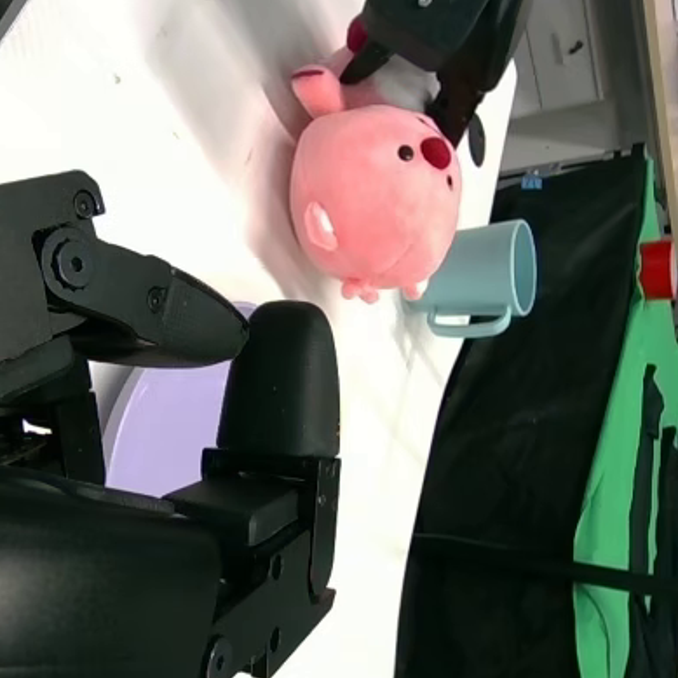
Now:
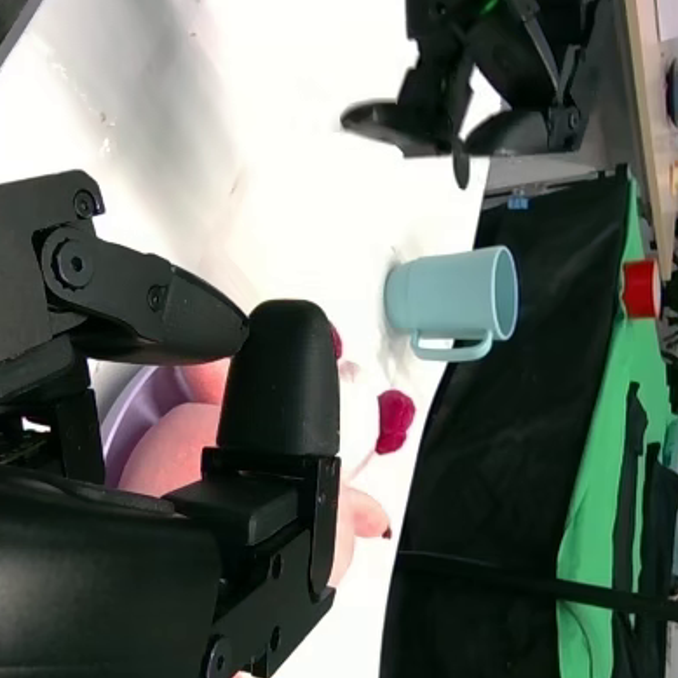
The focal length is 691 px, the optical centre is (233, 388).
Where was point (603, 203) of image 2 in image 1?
[620, 182]
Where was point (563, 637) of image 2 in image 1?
[580, 619]
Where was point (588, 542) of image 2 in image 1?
[604, 525]
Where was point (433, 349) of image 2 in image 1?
[449, 325]
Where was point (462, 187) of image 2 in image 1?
[478, 164]
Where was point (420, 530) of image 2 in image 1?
[435, 513]
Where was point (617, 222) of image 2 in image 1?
[634, 202]
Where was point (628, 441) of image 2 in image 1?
[644, 425]
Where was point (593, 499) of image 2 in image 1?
[609, 482]
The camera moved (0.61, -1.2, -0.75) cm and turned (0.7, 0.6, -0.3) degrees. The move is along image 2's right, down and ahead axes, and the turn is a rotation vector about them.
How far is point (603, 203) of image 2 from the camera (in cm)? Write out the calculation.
Match in image 1: (620, 182)
Lens distortion: small
Without the rotation = (620, 182) rotated by (-0.7, -0.6, 0.3) degrees = (610, 194)
Parallax in y = 194 - 203 = -9 px, too small to triangulate
Depth: about 112.3 cm
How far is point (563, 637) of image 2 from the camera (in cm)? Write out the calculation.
Match in image 1: (580, 619)
Lens distortion: small
Without the rotation = (580, 619) rotated by (-0.7, -0.6, 0.3) degrees = (571, 629)
Parallax in x = 571 - 563 = 8 px, too small to triangulate
Depth: about 91.8 cm
